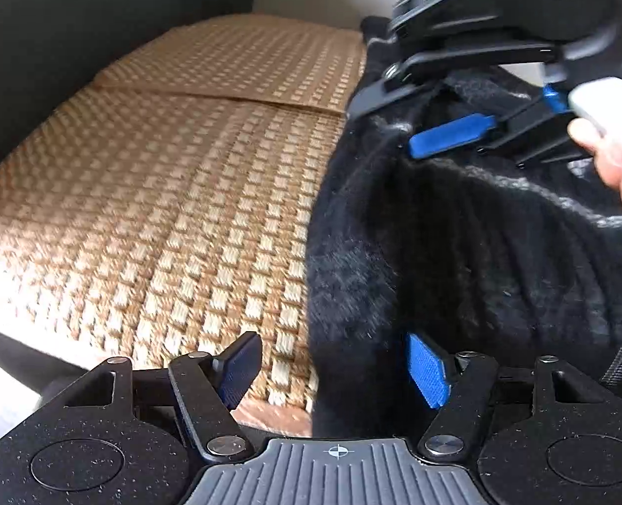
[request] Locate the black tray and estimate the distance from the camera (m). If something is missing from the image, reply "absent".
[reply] absent
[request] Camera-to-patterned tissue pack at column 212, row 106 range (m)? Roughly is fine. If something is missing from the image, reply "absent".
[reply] absent
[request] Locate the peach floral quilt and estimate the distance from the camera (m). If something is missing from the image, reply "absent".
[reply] absent
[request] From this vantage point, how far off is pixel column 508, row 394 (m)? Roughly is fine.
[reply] Around 0.08 m
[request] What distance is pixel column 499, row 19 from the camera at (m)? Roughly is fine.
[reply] Around 0.08 m
